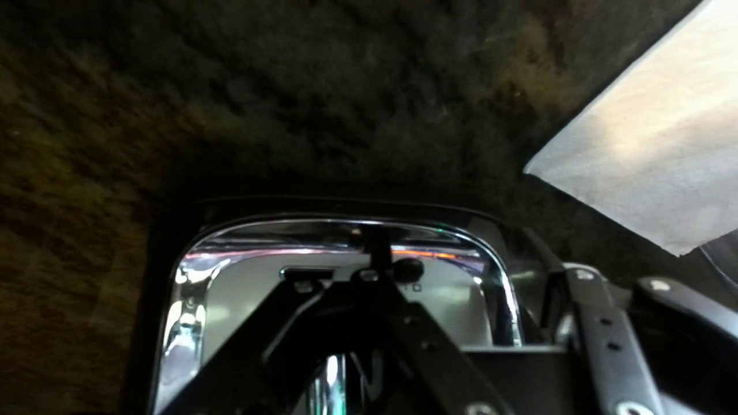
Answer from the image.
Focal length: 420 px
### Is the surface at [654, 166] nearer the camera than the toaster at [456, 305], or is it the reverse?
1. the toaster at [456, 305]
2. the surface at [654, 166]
1.

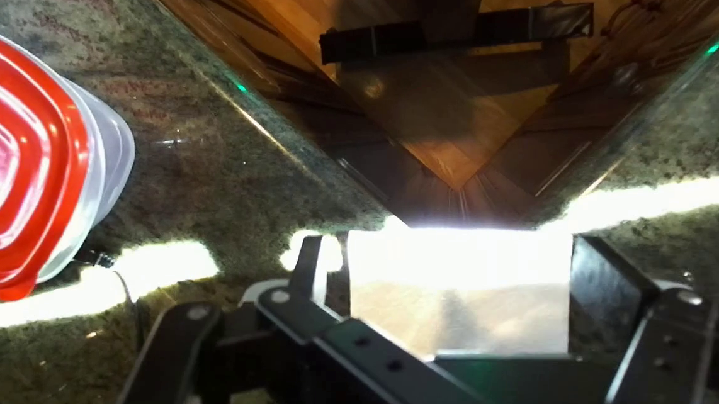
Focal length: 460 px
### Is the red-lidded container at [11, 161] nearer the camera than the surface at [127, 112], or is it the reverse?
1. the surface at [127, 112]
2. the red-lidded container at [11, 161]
2.

